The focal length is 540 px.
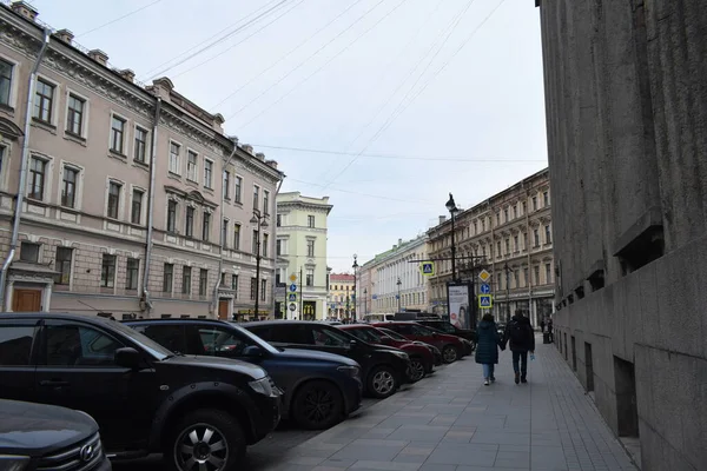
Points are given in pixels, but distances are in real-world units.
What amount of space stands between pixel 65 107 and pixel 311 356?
23171 mm

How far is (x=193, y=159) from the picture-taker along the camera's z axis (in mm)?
37031

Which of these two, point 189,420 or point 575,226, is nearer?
point 189,420

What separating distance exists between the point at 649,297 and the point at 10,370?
6.32 meters

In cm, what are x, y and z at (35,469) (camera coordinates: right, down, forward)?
(-191, 141, 323)

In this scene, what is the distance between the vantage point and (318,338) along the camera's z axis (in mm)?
11148

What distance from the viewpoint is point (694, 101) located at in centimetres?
369

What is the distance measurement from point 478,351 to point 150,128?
26097 mm

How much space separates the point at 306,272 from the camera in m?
76.5

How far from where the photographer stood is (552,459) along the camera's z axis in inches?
253

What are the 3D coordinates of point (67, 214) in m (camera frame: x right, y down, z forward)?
(-13.78, -0.99, 25.88)

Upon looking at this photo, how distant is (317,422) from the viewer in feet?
29.2

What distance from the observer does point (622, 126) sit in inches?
260

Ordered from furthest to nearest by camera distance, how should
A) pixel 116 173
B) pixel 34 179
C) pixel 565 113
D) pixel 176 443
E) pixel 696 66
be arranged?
pixel 116 173, pixel 34 179, pixel 565 113, pixel 176 443, pixel 696 66

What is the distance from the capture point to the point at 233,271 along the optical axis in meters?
41.4

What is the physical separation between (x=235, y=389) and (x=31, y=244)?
72.1 feet

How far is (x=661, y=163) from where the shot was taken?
457 centimetres

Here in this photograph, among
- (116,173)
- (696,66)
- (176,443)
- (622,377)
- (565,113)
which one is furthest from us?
(116,173)

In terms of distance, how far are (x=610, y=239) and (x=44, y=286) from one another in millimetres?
23490

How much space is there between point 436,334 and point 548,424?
13.3 meters

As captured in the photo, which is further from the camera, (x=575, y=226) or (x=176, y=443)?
(x=575, y=226)

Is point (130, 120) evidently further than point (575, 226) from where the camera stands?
Yes

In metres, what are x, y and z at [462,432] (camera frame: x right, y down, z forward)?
(1.62, 2.93, 7.96)
